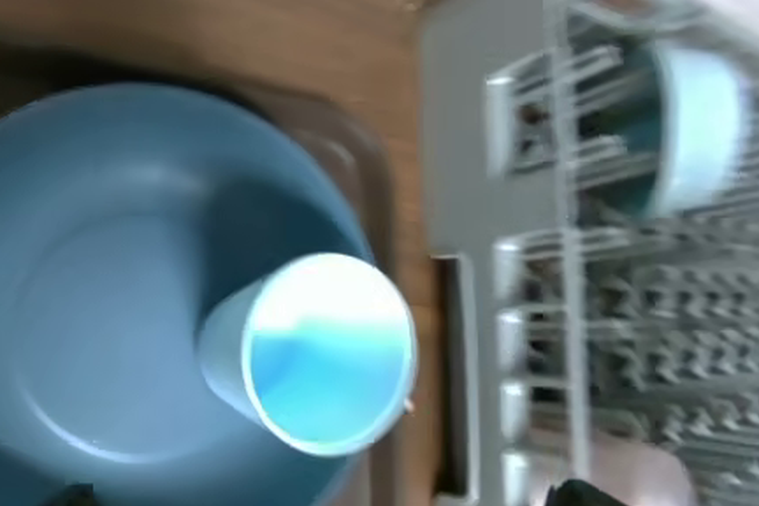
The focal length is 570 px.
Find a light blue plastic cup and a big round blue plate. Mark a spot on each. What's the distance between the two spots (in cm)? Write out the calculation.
Light blue plastic cup: at (322, 352), depth ≈ 26.9 cm
Big round blue plate: at (21, 346), depth ≈ 23.9 cm
Difference across the image ≈ 12.6 cm
Depth difference = 26.9 − 23.9 = 3.0 cm
Straight-line distance = √(difference across the image² + depth difference²) = √(12.6² + 3.0²) = 13.0 cm
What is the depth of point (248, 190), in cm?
27.8
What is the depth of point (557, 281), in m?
0.306
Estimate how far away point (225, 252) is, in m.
0.287
